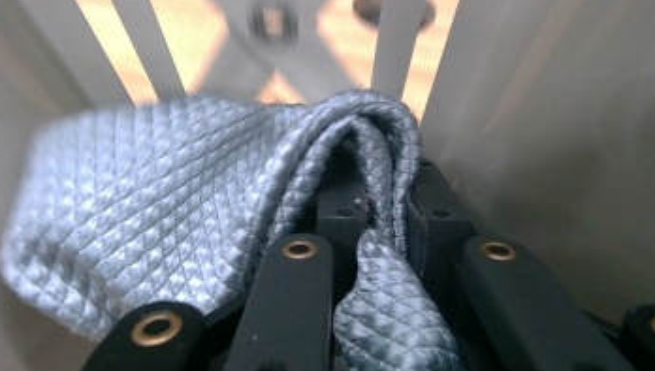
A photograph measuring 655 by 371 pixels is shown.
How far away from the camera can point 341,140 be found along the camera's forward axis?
96mm

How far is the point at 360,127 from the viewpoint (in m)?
0.09

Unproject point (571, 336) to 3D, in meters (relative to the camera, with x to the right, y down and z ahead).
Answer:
(0.033, 0.020, 0.054)

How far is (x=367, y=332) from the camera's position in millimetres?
67

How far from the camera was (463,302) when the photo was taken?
7.5 cm

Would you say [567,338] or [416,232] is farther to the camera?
[416,232]

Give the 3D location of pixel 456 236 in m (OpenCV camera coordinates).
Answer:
(0.026, 0.010, 0.081)

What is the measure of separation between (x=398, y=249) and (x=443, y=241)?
0.047 ft

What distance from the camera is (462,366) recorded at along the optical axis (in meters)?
0.07

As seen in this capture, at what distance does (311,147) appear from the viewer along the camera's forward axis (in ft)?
0.31

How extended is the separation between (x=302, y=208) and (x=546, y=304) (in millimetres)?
53

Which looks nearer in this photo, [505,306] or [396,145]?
[505,306]

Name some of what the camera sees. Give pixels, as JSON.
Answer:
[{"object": "folded grey cloth", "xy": [189, 202]}]

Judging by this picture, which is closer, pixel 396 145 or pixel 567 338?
pixel 567 338

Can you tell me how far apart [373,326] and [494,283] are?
0.068ft

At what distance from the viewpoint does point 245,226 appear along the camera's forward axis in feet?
0.31

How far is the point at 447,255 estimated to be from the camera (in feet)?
0.27
